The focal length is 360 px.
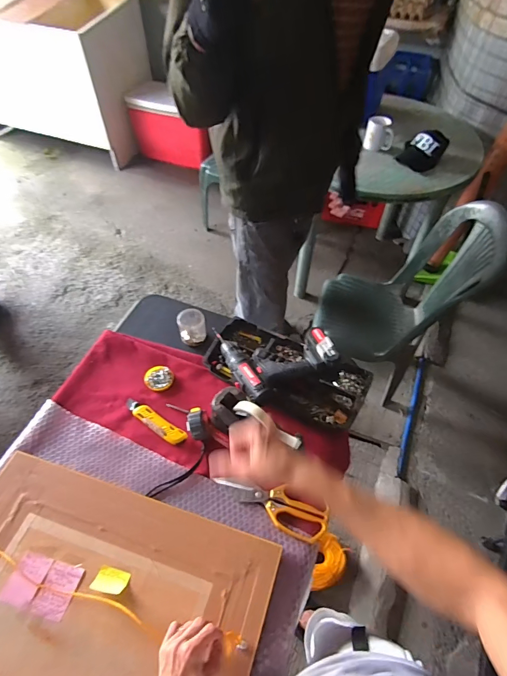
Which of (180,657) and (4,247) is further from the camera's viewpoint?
(4,247)

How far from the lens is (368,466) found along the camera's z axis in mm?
1500

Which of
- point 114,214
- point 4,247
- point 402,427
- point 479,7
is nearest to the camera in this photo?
point 402,427

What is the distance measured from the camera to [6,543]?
0.59m

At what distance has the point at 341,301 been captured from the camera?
61.92 inches

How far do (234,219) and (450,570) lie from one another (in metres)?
0.98

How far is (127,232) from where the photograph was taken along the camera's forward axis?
249.0 centimetres

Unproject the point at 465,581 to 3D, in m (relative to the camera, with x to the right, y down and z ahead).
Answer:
(0.209, 0.239, 0.331)

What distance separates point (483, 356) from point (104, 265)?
2182mm

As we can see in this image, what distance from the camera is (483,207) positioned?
1207 mm

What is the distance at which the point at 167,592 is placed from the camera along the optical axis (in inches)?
21.85

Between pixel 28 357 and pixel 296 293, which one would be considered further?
pixel 296 293

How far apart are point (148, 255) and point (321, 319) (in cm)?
138.1

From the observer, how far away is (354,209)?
2.47 m

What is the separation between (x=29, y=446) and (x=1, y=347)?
1.42 metres

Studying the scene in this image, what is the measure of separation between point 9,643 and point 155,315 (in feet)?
2.21

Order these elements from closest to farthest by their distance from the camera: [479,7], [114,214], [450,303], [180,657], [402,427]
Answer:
[180,657] < [450,303] < [402,427] < [479,7] < [114,214]

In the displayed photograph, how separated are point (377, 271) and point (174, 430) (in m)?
1.82

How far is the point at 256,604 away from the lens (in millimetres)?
548

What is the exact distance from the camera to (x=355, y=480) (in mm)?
1412

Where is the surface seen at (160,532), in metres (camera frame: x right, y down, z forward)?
(-0.163, 0.343, 0.608)

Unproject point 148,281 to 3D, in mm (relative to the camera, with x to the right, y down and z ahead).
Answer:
(-617, -320, 2189)

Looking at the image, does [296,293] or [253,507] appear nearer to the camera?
[253,507]
